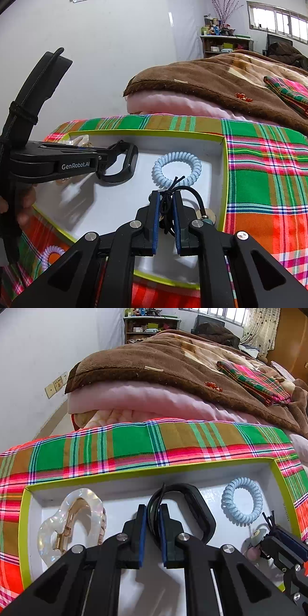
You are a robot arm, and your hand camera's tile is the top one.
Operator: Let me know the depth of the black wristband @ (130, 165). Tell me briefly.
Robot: 174 millimeters, roughly.
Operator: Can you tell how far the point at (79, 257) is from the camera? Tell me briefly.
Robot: Maybe 51 millimeters.
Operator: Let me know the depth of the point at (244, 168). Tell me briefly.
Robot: Somewhere near 147 millimeters.
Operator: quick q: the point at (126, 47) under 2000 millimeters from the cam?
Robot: yes
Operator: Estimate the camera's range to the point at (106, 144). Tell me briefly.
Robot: Around 232 millimeters.
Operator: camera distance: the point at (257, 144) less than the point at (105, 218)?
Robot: no
